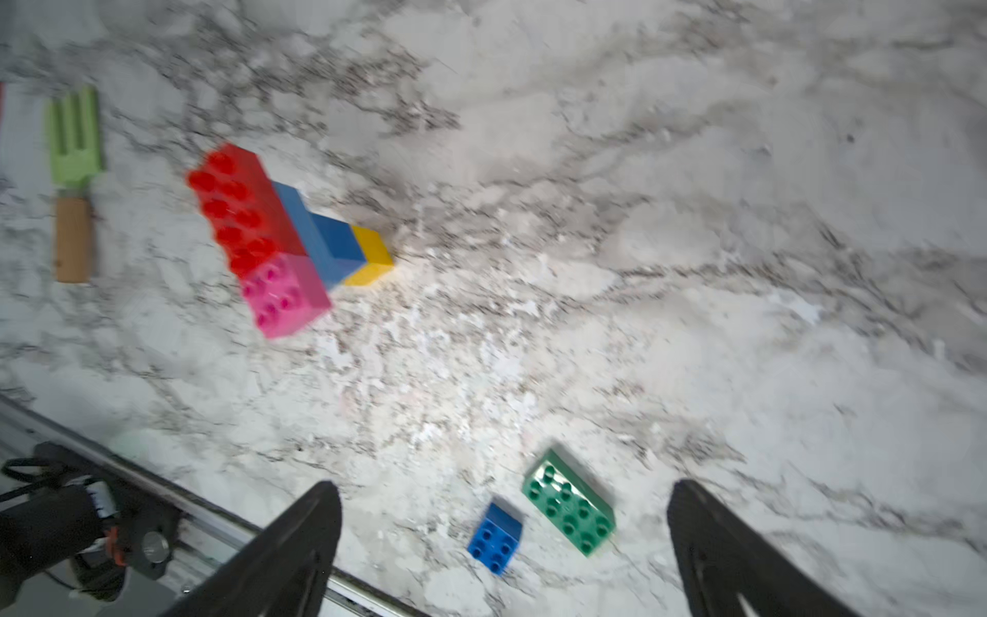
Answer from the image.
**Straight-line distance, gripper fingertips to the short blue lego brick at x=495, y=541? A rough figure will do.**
8 in

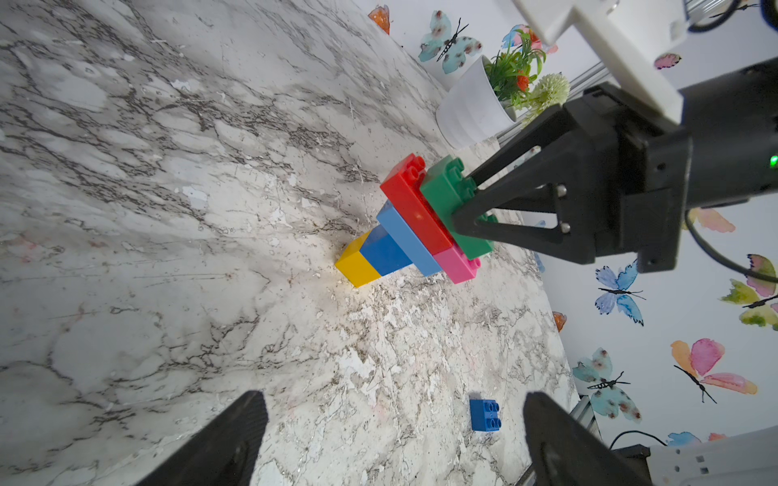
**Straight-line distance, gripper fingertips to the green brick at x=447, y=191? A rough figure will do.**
4 in

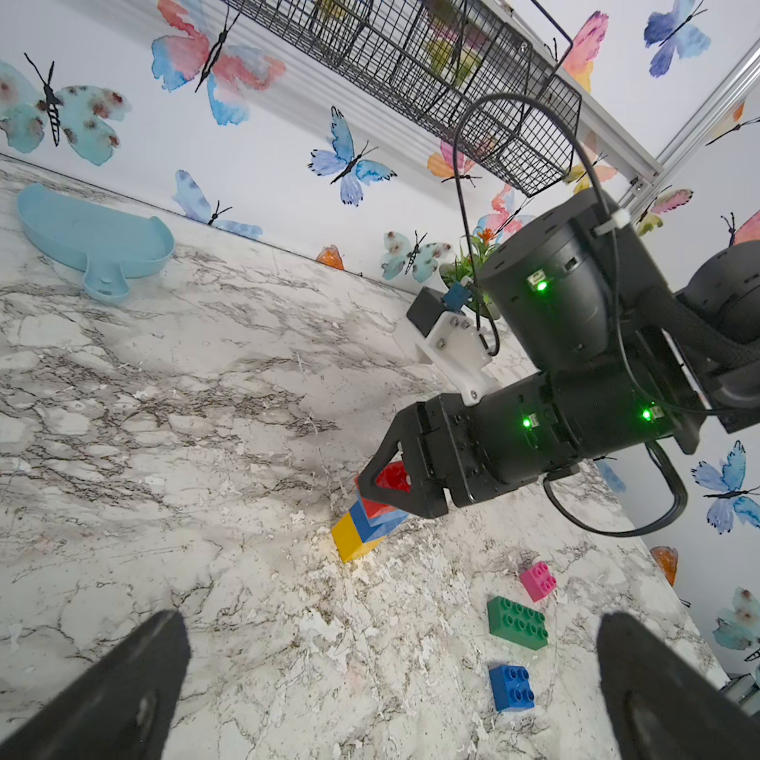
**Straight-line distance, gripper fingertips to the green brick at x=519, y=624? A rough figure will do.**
16 in

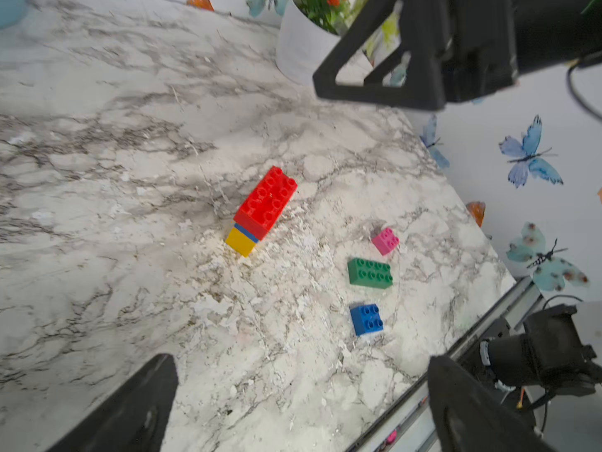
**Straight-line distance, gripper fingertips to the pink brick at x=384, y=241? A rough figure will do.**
15 in

